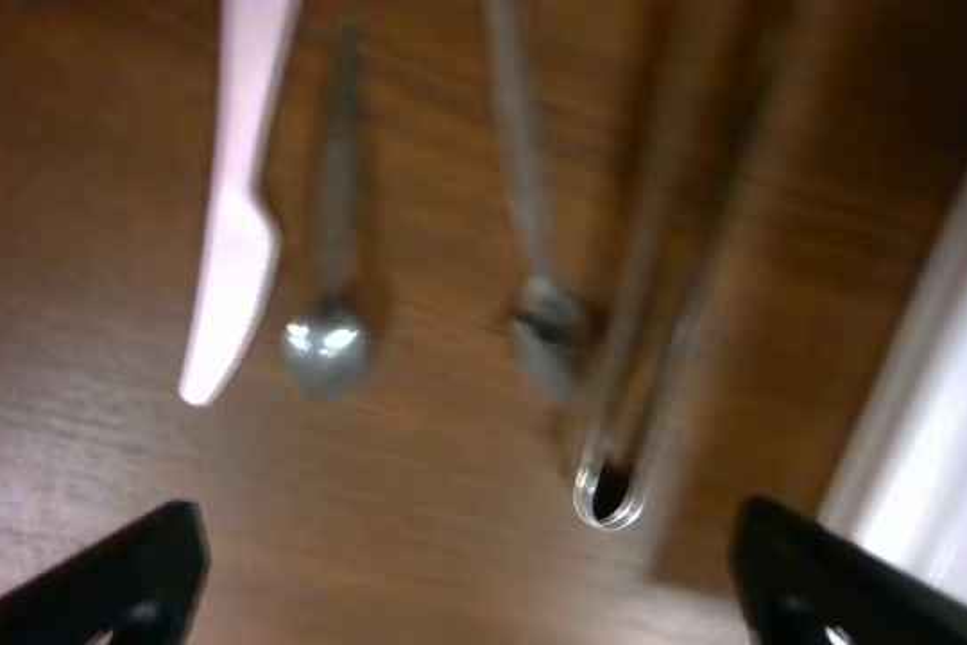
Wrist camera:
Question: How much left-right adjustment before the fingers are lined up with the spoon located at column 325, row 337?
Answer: Left by 2.1 in

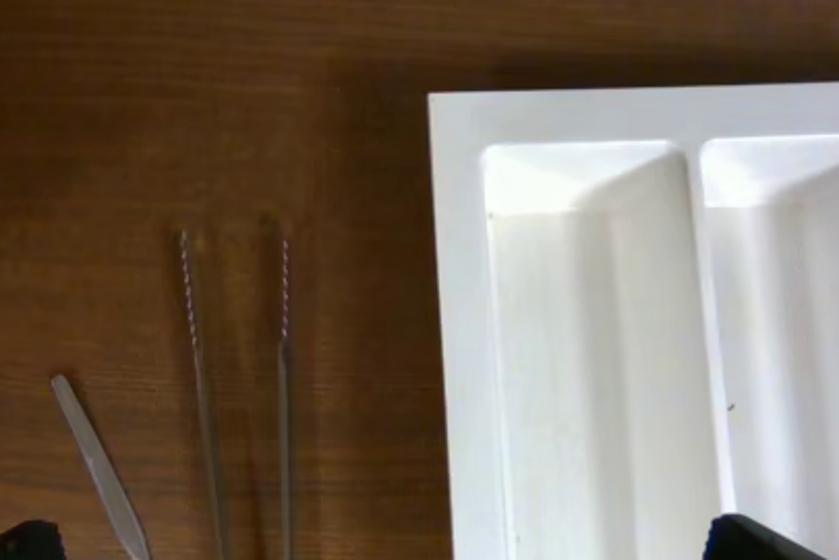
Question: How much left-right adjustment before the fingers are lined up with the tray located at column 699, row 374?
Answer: Right by 4.2 in

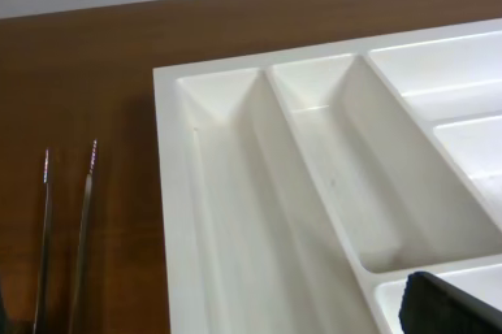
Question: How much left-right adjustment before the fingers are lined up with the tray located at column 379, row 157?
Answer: Right by 5.2 in

